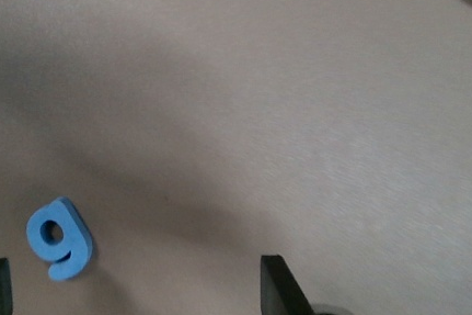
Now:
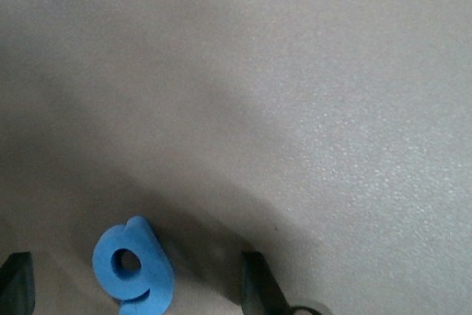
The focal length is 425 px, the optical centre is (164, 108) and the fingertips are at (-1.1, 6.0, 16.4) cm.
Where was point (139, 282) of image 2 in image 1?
[62, 245]
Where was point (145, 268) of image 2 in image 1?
[66, 234]
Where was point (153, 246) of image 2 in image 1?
[72, 216]
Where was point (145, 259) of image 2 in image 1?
[66, 227]
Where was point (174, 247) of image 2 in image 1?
[93, 217]
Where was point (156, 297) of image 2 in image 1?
[76, 257]
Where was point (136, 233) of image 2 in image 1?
[59, 207]
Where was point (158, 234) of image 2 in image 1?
[77, 207]
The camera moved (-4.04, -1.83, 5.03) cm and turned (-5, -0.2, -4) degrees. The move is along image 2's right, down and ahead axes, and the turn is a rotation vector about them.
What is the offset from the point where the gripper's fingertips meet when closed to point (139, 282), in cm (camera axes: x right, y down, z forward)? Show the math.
Match in image 1: (62, 245)
Lens distortion: small
Corrected for the turn = (62, 245) rotated by (5, 0.2, 4) degrees = (58, 198)
Shift in y = 198 − 282 = -84 px
Pixels from centre = 198 − 108 = 90 px
Depth = (focal length × move down − pixels from centre × move ahead) ÷ shift = (425 × (-1.83) − 90 × 5.03) ÷ (-84) = (-777.75 − 452.7) ÷ (-84) = -1230.45 ÷ (-84) = 14.6 cm
Right of the camera = (x − centre x) × depth ÷ focal length = (139 − 164) × 14.6 ÷ 425 = -0.9 cm
Down from the camera = (y − centre y) × depth ÷ focal length = (282 − 108) × 14.6 ÷ 425 = 6.0 cm
From the fingertips = (right, down, depth) − fingertips = (-0.9, 6.0, 14.6) − (-1.1, 6.0, 16.4) = (0.2, 0.0, -1.8) cm
If I closed now, would that point be between the fingertips? yes
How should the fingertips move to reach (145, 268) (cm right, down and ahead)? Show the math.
Match in image 1: (66, 234)
Lens distortion: small
Corrected for the turn = (66, 234) rotated by (5, 0.2, 4) degrees = (63, 188)
Shift in x = 63 − 145 = -82 px
Pixels from centre = 63 − 164 = -101 px
Depth = (focal length × move right − pixels from centre × move ahead) ÷ shift = (425 × (-4.04) − (-101) × 5.03) ÷ (-82) = (-1717 − (-508.03)) ÷ (-82) = -1208.97 ÷ (-82) = 14.7 cm
Right of the camera = (x − centre x) × depth ÷ focal length = (145 − 164) × 14.7 ÷ 425 = -0.7 cm
Down from the camera = (y − centre y) × depth ÷ focal length = (268 − 108) × 14.7 ÷ 425 = 5.5 cm
From the fingertips = (right, down, depth) − fingertips = (-0.7, 5.5, 14.7) − (-1.1, 6.0, 16.4) = (0.4, -0.5, -1.7) cm
If I closed now, would that point be between the fingertips? yes
